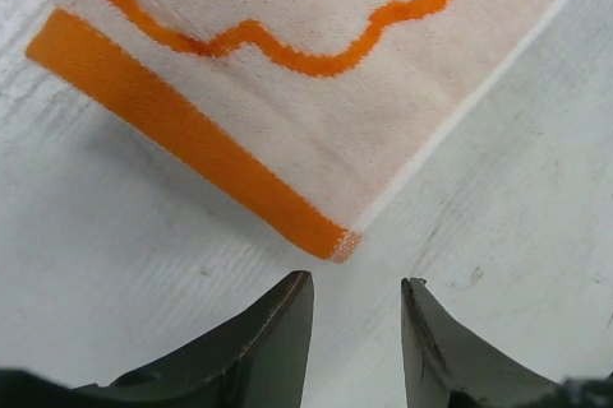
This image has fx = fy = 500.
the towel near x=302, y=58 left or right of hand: Left.
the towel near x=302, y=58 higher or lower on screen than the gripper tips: Higher.
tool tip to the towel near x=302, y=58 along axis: 2.7 inches.
